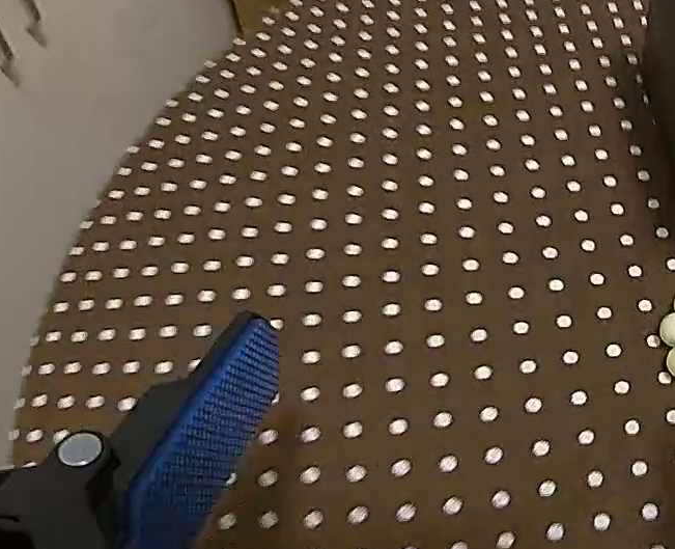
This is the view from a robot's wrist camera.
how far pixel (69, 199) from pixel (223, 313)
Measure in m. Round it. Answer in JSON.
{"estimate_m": 0.69}
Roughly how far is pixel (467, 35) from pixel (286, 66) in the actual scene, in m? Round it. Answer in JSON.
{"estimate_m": 0.07}
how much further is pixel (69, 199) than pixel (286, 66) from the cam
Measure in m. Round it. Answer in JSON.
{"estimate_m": 0.54}
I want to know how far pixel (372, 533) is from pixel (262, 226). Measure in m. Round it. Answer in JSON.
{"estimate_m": 0.10}
